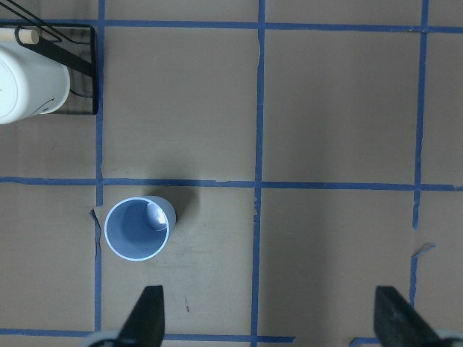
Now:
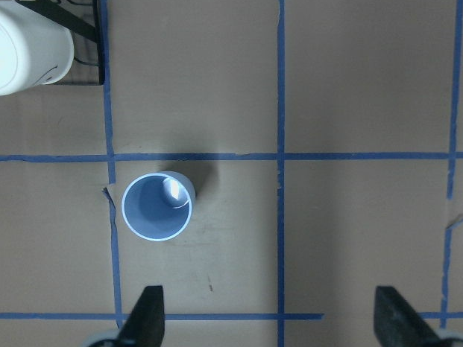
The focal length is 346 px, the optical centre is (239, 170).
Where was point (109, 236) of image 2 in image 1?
[93, 256]
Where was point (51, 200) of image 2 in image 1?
[41, 220]
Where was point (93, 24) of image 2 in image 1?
[90, 61]
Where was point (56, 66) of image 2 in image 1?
[52, 99]
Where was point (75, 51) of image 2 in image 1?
[72, 84]
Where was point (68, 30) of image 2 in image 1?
[65, 66]
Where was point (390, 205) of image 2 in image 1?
[359, 233]
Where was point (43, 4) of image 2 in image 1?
[44, 45]
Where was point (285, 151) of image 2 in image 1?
[262, 180]
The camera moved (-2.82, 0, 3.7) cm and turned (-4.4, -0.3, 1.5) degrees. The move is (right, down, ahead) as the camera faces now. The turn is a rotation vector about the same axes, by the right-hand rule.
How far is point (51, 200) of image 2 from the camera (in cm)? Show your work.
Same point in image 1: (41, 220)
Lens distortion: small
Without the rotation = (41, 220) rotated by (4.4, 0.3, -1.5) degrees = (46, 198)
Parallax in x = 46 - 51 = -5 px, too small to triangulate
Depth: about 49.8 cm
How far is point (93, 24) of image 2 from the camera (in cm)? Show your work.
Same point in image 1: (90, 61)
Lens distortion: small
Without the rotation = (90, 61) rotated by (4.4, 0.3, -1.5) degrees = (85, 35)
Parallax in y = 35 - 24 = 11 px
Pixels from centre = 35 - 170 = -135 px
Depth = (focal length * move down - pixels from centre * move ahead) / parallax = (346 * 0 - (-135) * 3.7) / 11 = (0 - (-499.5)) / 11 = 499.5 / 11 = 45.4 cm
